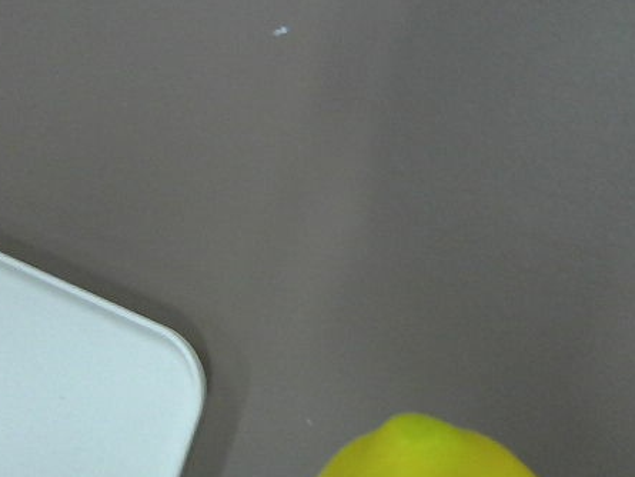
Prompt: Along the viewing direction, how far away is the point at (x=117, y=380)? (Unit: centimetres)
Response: 37.0 centimetres.

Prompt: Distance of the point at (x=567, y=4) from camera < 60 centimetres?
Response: yep

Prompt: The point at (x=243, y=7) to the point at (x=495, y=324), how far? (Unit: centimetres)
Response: 21.0 centimetres

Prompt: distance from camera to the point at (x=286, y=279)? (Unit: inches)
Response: It's 13.5 inches away.

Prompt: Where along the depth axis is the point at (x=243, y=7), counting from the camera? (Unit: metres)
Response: It's about 0.353 metres away.

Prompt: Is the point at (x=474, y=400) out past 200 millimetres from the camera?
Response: yep

